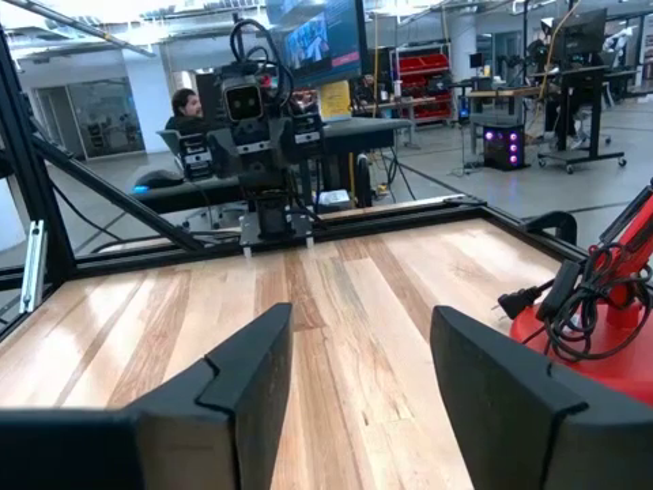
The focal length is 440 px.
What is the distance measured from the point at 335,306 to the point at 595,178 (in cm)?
453.0

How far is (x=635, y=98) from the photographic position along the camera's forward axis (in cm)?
560.4

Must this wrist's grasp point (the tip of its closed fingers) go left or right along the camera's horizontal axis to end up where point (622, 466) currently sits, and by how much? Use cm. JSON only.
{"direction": "right", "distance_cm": 2.3}

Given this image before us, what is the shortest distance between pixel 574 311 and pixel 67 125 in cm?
575.3

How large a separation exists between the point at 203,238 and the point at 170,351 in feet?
1.15

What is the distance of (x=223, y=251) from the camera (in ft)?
2.50

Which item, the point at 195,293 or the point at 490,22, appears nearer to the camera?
the point at 195,293

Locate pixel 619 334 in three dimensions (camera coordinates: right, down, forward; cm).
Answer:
(23.7, 7.2, 35.5)

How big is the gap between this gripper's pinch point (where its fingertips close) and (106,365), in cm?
44.5

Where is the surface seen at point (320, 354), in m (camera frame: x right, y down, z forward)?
(-0.006, 0.111, 0.446)

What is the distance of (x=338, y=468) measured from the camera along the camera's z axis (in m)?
0.31

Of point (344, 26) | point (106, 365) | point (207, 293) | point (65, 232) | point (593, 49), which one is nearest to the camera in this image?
point (106, 365)

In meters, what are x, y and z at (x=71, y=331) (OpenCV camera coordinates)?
(-0.324, 0.110, 0.551)

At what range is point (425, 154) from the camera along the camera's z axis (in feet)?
18.04

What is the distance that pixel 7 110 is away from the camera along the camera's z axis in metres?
0.64

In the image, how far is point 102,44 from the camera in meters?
4.82

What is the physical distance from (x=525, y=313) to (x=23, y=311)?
658 mm

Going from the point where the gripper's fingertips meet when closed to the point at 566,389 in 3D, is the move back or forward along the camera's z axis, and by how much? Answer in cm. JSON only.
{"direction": "back", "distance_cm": 4.5}

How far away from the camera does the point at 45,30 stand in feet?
15.22

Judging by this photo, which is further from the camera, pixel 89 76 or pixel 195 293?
pixel 89 76

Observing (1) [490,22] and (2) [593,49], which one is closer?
(2) [593,49]

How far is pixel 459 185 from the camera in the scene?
451.9 cm

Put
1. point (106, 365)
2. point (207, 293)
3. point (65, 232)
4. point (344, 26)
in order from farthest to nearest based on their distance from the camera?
point (344, 26), point (65, 232), point (207, 293), point (106, 365)

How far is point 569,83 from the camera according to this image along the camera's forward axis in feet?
15.31

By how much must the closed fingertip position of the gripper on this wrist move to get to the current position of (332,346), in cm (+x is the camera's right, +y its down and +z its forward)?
(-0.3, 8.6, 34.8)

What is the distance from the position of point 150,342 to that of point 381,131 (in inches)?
35.36

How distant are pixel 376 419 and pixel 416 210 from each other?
55.2 cm
